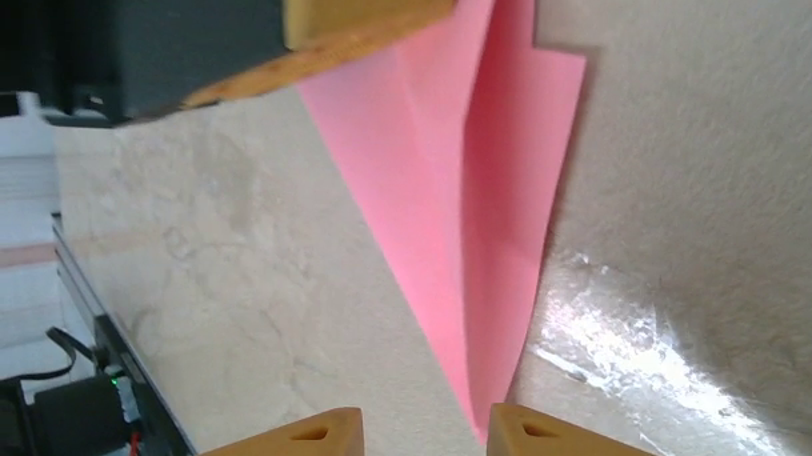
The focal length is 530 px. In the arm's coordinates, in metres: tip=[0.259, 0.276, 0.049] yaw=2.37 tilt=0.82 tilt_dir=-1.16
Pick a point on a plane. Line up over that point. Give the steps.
Plane: pixel (494, 176)
Where the gripper would land: (561, 357)
Gap right in the picture ≈ -0.020 m
Gap up in the picture ≈ 0.042 m
Picture right, in the arm's axes = (cos(yaw), sin(yaw)) = (cos(2.37), sin(2.37)) = (-0.717, 0.697)
Picture up, in the arm's axes = (-sin(yaw), cos(yaw)) = (-0.697, -0.717)
Move = gap right · picture right + gap up · picture up = -0.020 · (-0.717, 0.697) + 0.042 · (-0.697, -0.717) = (-0.015, -0.044) m
New position = tip + move = (0.259, 0.276) + (-0.015, -0.044) = (0.244, 0.232) m
Distance to move = √((-0.015)² + (-0.044)²) = 0.046 m
Lined up to begin with (within 0.02 m)? 0.046 ≥ 0.02, so no
